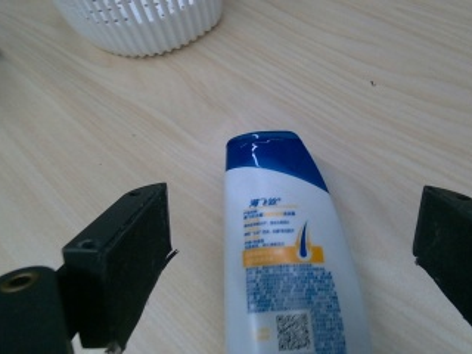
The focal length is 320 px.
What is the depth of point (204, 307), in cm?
16.2
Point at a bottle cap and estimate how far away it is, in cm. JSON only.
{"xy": [266, 148], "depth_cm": 16.4}
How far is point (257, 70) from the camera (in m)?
0.24
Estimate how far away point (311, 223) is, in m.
0.15
